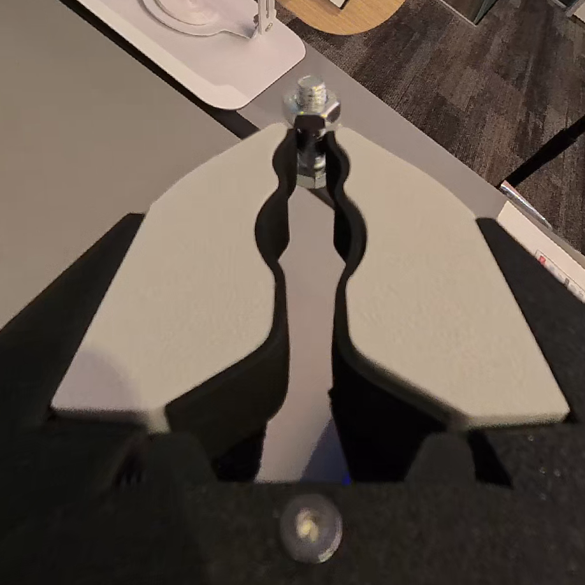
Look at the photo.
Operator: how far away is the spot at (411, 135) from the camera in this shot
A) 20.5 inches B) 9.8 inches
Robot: A
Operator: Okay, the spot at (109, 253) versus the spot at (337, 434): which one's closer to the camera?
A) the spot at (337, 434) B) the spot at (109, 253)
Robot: B
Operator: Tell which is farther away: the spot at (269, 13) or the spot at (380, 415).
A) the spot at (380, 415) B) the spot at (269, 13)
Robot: B
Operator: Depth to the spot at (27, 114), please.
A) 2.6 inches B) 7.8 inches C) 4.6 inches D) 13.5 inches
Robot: D
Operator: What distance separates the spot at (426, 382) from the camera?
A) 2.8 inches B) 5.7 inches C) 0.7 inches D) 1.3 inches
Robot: A
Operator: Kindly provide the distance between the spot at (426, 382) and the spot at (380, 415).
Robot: 0.4 inches
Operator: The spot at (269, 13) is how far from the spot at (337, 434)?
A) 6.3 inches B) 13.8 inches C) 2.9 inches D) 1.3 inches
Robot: B
